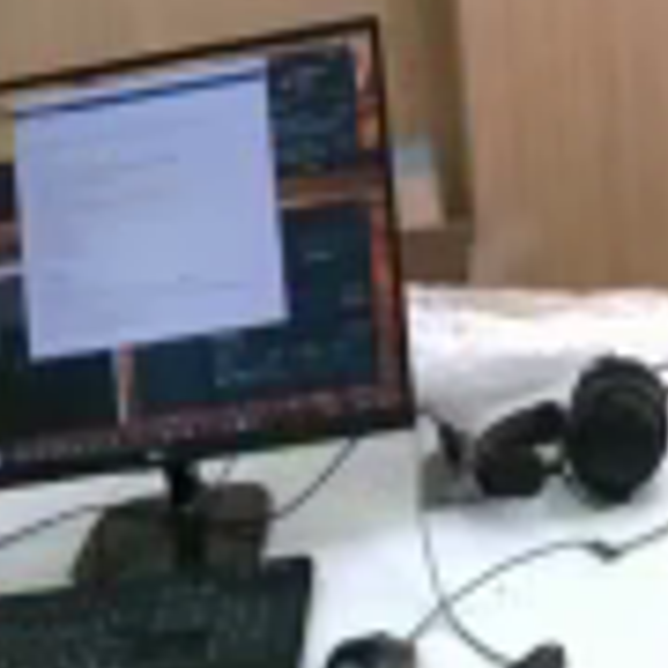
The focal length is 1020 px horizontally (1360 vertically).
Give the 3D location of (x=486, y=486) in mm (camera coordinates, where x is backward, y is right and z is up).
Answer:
(-1065, 157, -115)

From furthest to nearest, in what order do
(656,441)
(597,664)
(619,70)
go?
1. (619,70)
2. (656,441)
3. (597,664)

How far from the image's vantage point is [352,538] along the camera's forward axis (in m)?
1.061

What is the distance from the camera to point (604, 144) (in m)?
2.536

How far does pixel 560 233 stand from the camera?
2.557 m

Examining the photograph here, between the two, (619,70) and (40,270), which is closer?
(40,270)

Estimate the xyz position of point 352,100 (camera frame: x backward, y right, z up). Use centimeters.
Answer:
(-102.4, 1.9, 18.0)

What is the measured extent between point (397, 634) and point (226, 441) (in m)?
0.256

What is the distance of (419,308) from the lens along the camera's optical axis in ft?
3.768

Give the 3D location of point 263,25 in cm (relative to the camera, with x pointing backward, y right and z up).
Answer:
(-264.5, -18.6, 61.4)

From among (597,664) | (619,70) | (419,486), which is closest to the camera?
(597,664)

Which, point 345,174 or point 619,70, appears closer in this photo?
point 345,174

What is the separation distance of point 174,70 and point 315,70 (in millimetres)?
147

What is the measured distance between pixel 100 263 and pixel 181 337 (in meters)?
0.104

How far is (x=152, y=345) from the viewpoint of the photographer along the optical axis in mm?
1065

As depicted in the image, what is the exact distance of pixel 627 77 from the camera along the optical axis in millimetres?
2517

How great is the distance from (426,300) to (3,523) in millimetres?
531

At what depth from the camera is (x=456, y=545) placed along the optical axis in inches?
39.95

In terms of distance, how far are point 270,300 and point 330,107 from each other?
16.0cm

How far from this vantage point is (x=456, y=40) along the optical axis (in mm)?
2524

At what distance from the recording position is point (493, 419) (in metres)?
1.147

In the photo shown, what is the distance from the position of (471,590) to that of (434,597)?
34 mm

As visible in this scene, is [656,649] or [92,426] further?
[92,426]
